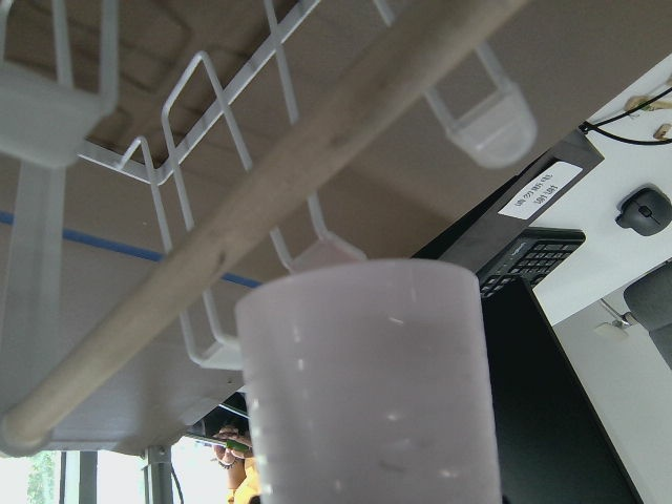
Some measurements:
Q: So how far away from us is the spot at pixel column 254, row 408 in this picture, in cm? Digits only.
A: 13.0
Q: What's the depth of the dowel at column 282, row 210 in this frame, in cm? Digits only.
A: 10.6
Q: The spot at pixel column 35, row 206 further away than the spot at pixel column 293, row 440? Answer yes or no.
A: Yes
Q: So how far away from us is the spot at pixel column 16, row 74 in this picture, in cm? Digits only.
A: 8.7
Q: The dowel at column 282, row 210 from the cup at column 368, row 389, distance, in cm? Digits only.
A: 4.5
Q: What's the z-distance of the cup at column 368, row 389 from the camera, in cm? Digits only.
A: 11.1
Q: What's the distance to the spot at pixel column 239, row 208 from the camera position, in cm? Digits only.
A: 10.6
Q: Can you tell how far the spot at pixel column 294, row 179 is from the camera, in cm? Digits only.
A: 10.1
